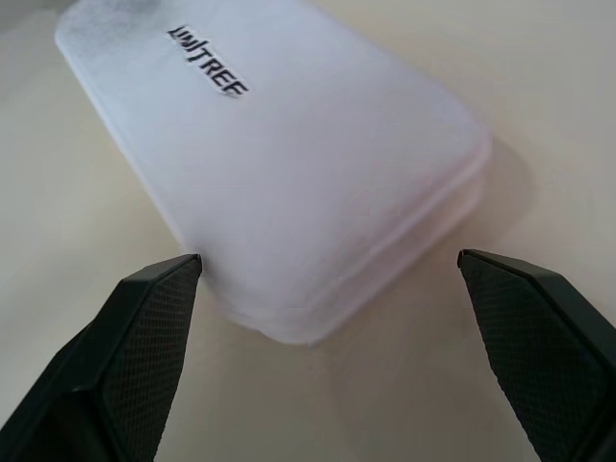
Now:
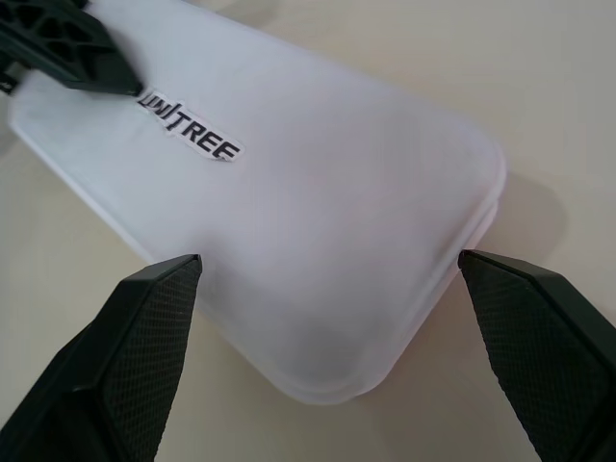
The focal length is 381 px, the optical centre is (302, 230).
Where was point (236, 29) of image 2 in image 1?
out of view
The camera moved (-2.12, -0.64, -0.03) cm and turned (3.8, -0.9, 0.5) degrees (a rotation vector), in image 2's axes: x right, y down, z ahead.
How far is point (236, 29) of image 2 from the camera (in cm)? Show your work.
Match in image 1: out of view, so can't triangulate
Estimated depth ≈ 14.8 cm
